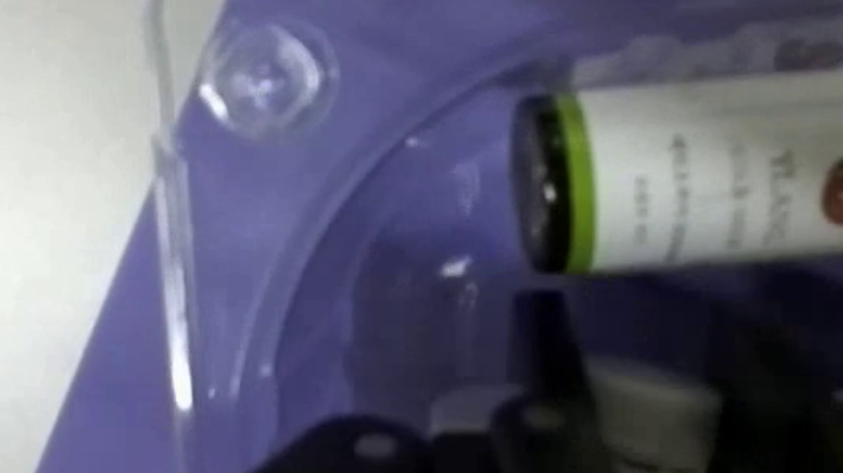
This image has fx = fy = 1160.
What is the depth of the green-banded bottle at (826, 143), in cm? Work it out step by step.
True size ≈ 2.4 cm
Edges: (821, 71), (836, 253)
Apparent size = √((836 − 821)² + (253 − 71)²) = 183 px
Distance from the camera = focal length × true size / apparent size = 1160 × 2.4 / 183 = 15.2 cm
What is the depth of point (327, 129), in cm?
18.2
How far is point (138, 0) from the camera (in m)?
0.183
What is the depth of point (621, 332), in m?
0.182
